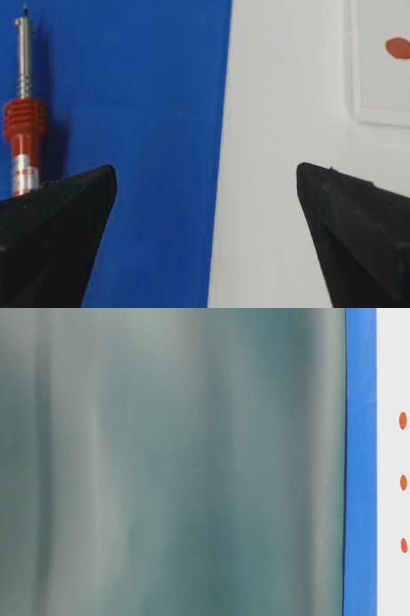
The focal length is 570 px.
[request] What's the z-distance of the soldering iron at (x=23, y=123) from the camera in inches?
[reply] Approximately 13.5 in.
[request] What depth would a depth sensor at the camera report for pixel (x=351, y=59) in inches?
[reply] Approximately 15.2 in.
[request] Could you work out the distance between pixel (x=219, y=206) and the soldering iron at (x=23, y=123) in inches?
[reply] Approximately 5.0 in.
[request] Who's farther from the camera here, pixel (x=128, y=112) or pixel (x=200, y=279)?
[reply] Pixel (x=128, y=112).
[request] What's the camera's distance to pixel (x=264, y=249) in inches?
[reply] Approximately 12.7 in.
